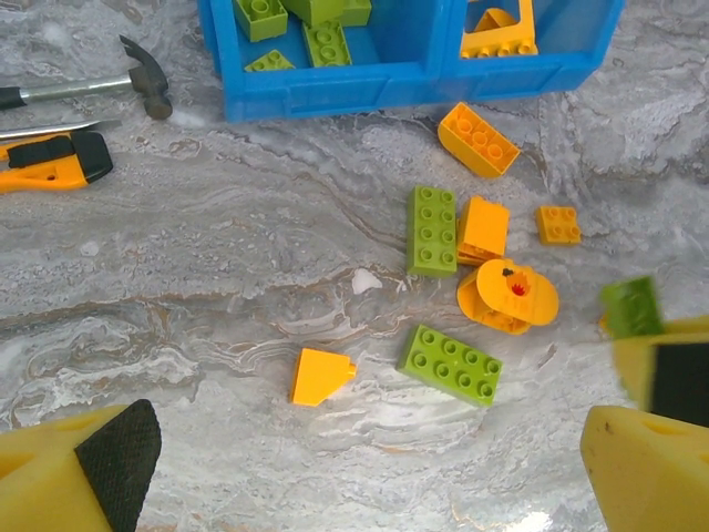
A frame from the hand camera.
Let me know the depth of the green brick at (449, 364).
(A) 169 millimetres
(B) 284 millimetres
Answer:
(B) 284 millimetres
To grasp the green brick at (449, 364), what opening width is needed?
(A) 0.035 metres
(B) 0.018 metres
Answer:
(A) 0.035 metres
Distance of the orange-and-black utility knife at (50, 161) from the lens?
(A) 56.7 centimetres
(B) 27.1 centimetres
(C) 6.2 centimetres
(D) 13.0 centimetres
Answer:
(B) 27.1 centimetres
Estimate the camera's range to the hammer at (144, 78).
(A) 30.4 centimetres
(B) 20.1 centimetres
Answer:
(A) 30.4 centimetres
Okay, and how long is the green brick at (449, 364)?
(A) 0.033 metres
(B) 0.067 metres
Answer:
(B) 0.067 metres
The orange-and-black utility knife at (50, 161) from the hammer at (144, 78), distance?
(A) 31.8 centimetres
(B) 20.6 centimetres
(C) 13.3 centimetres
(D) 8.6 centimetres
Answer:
(D) 8.6 centimetres
